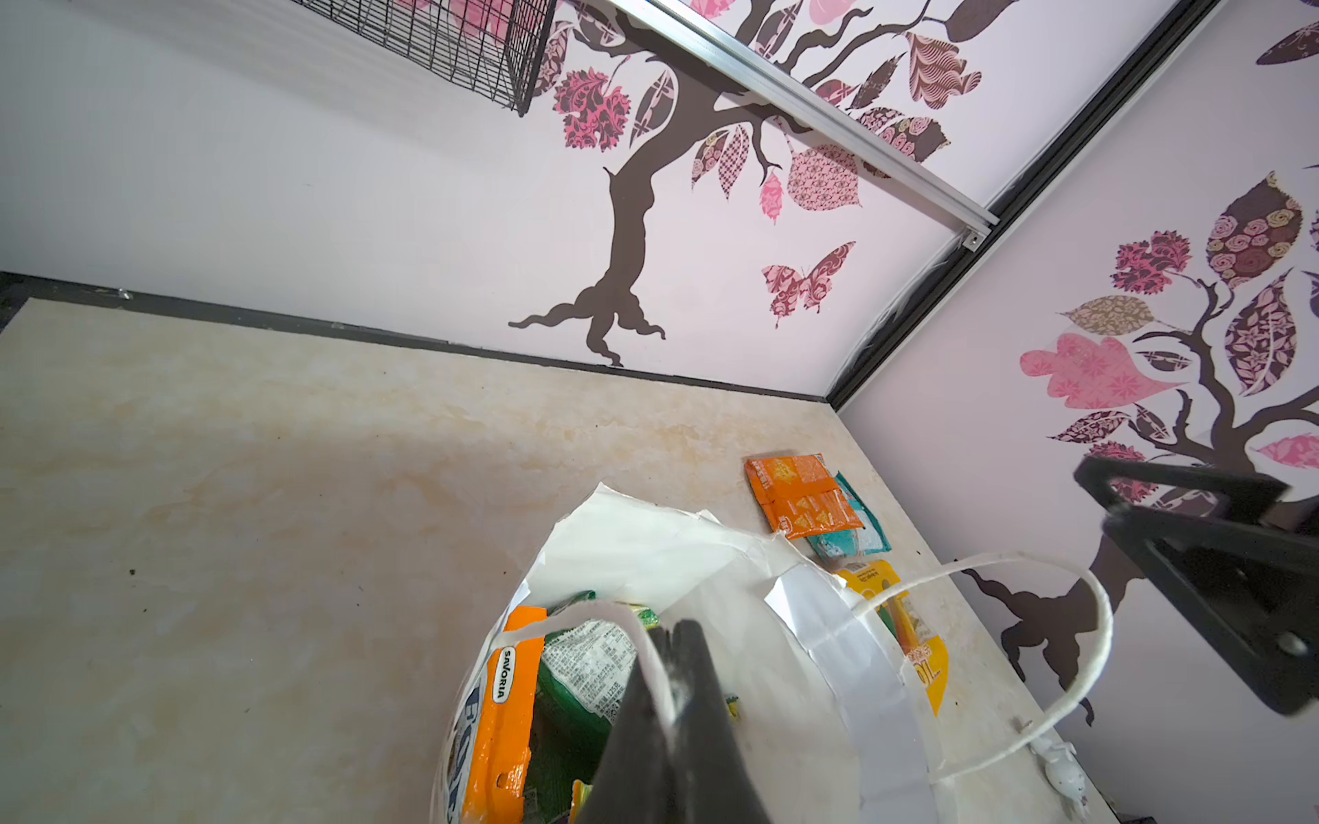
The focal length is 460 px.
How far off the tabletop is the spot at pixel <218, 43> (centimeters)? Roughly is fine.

23

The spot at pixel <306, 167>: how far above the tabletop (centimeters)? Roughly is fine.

15

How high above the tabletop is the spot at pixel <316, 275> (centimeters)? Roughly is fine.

4

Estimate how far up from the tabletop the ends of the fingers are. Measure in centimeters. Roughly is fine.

34

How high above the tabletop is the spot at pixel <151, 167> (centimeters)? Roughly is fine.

12

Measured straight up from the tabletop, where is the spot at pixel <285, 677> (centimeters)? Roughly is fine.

0

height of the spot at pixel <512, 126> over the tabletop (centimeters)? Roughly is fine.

26

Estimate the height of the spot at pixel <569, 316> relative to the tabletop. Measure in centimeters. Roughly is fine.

5

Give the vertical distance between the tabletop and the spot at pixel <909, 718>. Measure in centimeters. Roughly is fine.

24

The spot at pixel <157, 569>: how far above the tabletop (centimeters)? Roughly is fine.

0

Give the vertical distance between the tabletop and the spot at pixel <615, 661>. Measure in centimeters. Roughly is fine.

11

